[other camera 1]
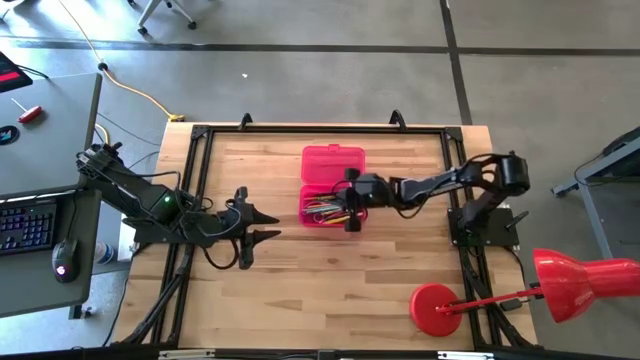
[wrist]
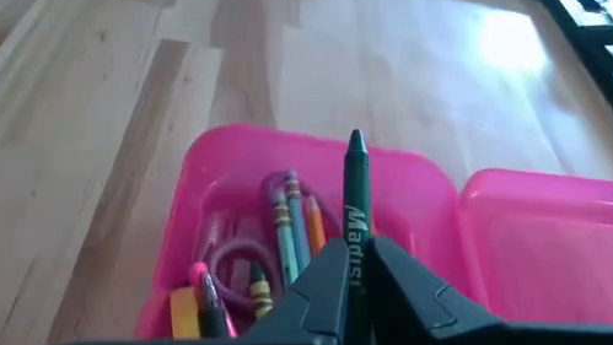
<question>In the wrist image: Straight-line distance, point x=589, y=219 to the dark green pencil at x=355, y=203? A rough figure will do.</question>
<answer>9 inches</answer>
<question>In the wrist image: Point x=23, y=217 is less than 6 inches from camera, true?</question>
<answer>no</answer>
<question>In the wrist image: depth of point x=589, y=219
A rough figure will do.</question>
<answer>10 inches</answer>
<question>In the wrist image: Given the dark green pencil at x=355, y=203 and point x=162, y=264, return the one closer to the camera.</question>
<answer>the dark green pencil at x=355, y=203</answer>
